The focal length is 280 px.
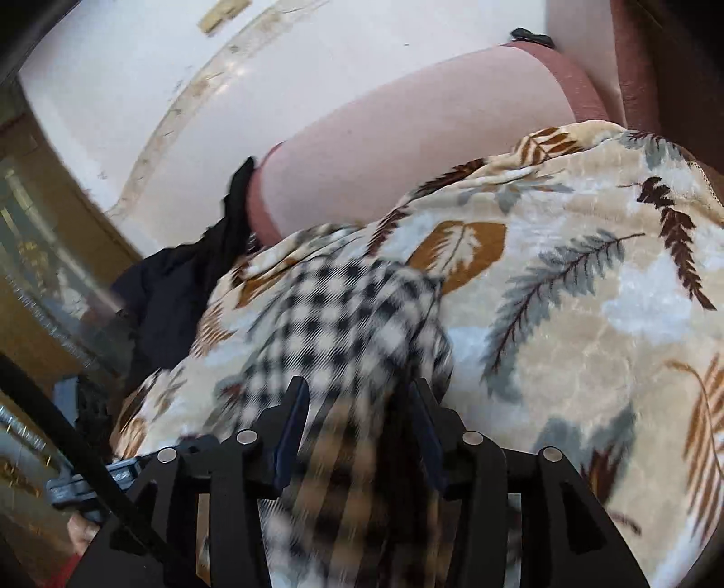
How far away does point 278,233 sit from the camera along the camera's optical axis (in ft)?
1.857

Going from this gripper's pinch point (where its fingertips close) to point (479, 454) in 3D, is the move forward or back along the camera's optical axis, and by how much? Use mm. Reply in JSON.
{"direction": "back", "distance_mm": 63}

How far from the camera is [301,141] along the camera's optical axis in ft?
1.612

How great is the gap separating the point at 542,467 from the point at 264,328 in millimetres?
420

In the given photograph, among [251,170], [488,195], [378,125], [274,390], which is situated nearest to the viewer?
[274,390]

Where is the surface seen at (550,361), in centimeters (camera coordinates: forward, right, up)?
(17.0, 14.4, -3.7)

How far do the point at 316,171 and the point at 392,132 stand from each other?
162 mm

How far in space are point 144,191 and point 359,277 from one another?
1.185 m

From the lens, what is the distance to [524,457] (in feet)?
0.220

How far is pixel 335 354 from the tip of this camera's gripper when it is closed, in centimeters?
5.8

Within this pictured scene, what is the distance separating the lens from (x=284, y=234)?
0.562 meters

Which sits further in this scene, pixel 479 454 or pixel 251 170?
pixel 251 170

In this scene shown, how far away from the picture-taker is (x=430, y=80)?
0.353 meters

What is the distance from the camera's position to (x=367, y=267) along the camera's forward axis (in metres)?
0.228

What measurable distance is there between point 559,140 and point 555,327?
31.5 cm

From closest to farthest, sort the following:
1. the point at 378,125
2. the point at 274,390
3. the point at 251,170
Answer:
the point at 274,390 < the point at 378,125 < the point at 251,170

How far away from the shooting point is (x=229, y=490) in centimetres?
5.3

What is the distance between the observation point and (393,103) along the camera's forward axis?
1.265 ft

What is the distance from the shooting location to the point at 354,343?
0.593ft

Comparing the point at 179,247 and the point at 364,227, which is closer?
the point at 364,227

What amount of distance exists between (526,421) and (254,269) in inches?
21.12

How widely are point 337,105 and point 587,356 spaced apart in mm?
730

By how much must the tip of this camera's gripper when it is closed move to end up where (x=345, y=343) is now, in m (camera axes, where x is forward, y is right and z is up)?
(0.056, -0.009, 0.015)

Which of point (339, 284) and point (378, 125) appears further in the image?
point (378, 125)

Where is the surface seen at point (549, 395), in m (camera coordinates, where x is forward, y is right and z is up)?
(0.157, 0.136, -0.060)

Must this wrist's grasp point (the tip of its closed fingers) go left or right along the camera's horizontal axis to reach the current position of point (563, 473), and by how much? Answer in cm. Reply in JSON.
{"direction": "right", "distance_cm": 5.8}

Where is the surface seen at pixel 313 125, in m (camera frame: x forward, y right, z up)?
(0.497, -0.096, 0.399)
